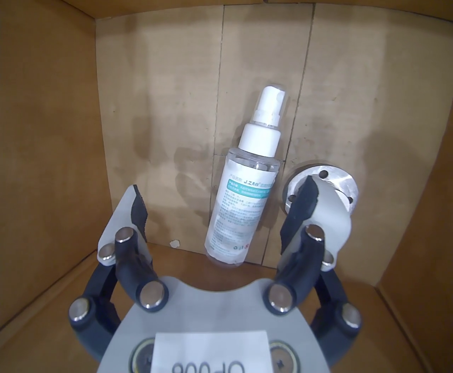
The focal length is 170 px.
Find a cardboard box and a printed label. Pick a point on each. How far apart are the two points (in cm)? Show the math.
Cardboard box: at (53, 141), depth ≈ 12.3 cm
Printed label: at (244, 198), depth ≈ 11.5 cm
Offset across the image ≈ 14.9 cm
Depth offset = 12.3 - 11.5 = 0.8 cm
Straight-line distance = √(offset across the image² + depth offset²) = √(14.9² + 0.8²) = 14.9 cm
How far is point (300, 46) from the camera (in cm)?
10.9
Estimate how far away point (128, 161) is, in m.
0.165
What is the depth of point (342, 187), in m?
0.122
